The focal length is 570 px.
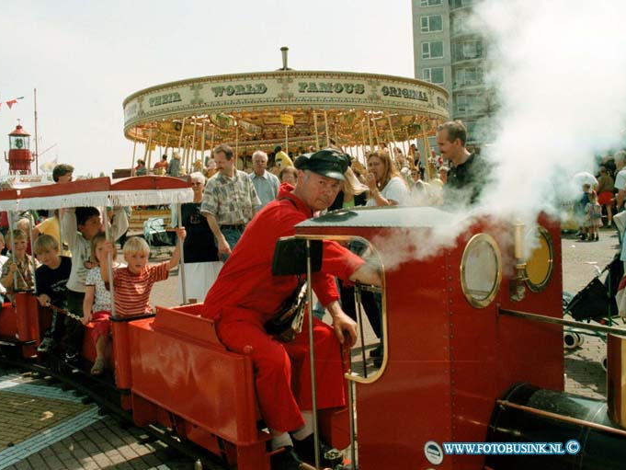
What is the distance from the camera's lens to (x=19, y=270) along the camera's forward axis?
6.13 m

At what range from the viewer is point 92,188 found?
168 inches

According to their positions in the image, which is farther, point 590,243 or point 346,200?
point 590,243

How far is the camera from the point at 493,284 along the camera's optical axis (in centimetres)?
227

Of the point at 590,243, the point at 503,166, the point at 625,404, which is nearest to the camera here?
the point at 625,404

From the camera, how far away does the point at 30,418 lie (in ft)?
15.2

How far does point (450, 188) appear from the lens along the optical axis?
12.7ft

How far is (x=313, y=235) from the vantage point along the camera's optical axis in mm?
2441

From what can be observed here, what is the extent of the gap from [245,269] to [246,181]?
3.19 metres

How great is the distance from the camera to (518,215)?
239 centimetres

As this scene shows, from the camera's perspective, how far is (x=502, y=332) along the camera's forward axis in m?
2.34

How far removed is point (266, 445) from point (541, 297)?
5.37ft

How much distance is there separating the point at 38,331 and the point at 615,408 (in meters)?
5.39

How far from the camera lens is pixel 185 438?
3.84m

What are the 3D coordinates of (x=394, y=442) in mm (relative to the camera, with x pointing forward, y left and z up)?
(2333, -331, -841)

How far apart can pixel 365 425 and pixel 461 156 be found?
2.35m

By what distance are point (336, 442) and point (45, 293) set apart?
3733 millimetres

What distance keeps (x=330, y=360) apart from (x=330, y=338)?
0.11 m

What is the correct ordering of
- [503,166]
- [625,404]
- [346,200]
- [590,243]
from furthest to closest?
[590,243] > [346,200] > [503,166] > [625,404]

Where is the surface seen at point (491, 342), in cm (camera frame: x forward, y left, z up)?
(227, -70, -42)

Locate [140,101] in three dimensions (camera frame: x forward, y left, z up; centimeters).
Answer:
(1826, 555, 428)

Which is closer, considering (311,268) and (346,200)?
(311,268)

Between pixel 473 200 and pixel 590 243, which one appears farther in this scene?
pixel 590 243
